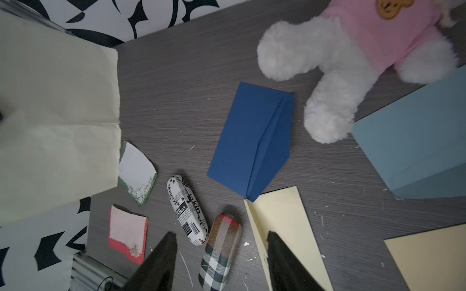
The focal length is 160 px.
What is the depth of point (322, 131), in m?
0.24
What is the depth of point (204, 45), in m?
0.43
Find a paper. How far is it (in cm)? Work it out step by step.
Pixel: (251, 156)
Opposite edges: (223, 130), (289, 153)
Size in pixels = sqrt((289 - 223)^2 + (153 - 130)^2) = 70 px
True size: about 15.2 cm
Distance from the camera = focal length * true size / size in pixels = 160 * 15.2 / 70 = 34.7 cm
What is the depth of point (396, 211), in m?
0.25
